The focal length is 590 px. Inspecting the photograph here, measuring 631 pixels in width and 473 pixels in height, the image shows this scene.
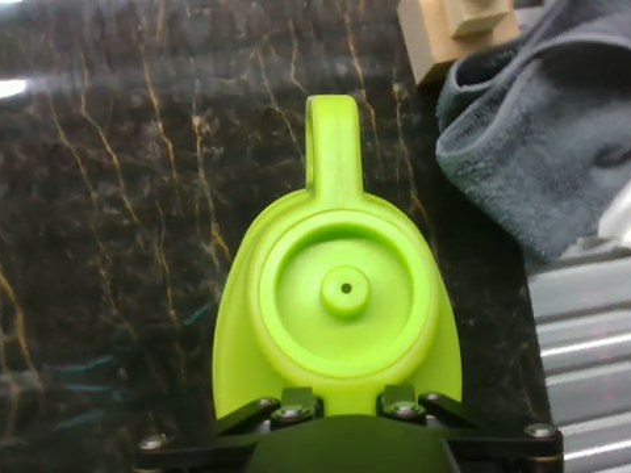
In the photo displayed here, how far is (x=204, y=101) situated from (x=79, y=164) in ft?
0.318

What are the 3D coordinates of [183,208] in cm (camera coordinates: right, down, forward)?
(-9.4, -2.0, 43.2)

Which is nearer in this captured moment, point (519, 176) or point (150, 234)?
point (519, 176)

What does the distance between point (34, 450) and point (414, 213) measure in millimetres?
315

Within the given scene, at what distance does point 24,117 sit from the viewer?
1.404ft

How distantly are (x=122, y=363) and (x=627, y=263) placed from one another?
0.384m

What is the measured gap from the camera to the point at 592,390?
17.64 inches

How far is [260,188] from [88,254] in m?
0.128

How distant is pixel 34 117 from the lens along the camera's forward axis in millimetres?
428

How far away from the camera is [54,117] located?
1.407 ft

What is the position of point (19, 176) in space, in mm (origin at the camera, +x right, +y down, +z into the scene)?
(-204, -41, 428)

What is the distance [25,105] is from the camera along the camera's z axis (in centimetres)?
42.8

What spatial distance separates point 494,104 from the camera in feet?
1.231

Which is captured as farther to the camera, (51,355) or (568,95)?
(51,355)

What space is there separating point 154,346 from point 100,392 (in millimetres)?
48

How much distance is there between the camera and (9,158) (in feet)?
1.403

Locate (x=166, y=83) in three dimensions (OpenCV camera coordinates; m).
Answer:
(-0.106, -0.109, 0.431)

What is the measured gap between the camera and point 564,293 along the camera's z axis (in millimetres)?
446

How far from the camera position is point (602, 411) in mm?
449

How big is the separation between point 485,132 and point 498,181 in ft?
0.127

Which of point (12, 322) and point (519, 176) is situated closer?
point (519, 176)
